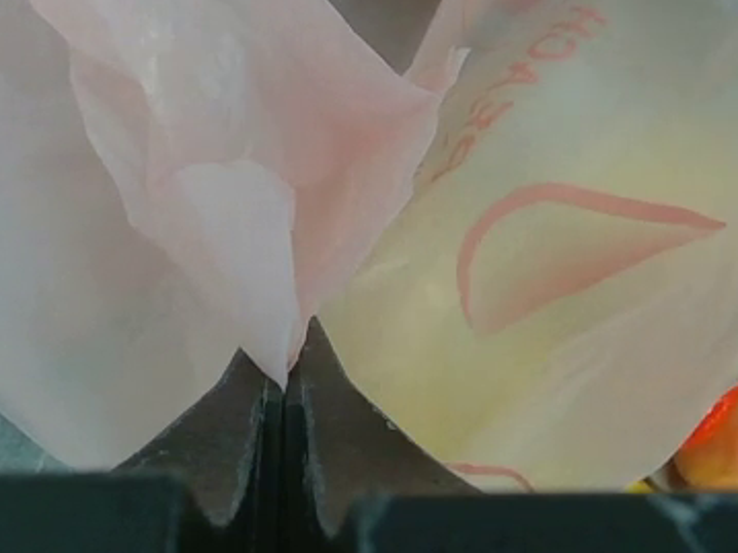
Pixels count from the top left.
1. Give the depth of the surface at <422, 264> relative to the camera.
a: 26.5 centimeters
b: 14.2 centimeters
a
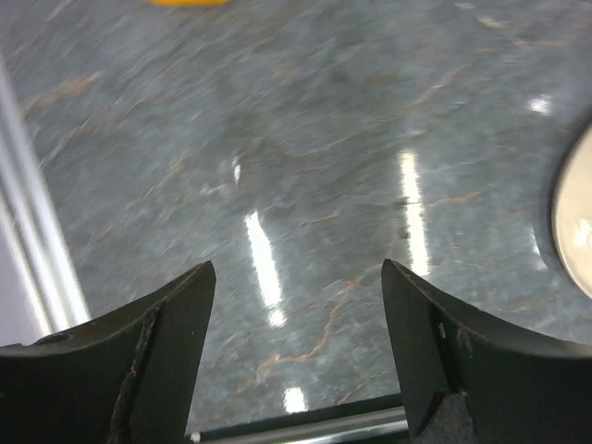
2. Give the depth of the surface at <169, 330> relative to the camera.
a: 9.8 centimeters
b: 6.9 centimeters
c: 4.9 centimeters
a
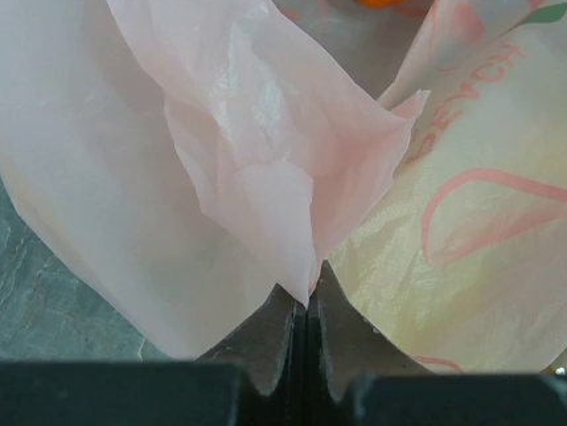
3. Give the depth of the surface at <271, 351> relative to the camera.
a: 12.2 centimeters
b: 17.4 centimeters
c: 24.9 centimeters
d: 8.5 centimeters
d
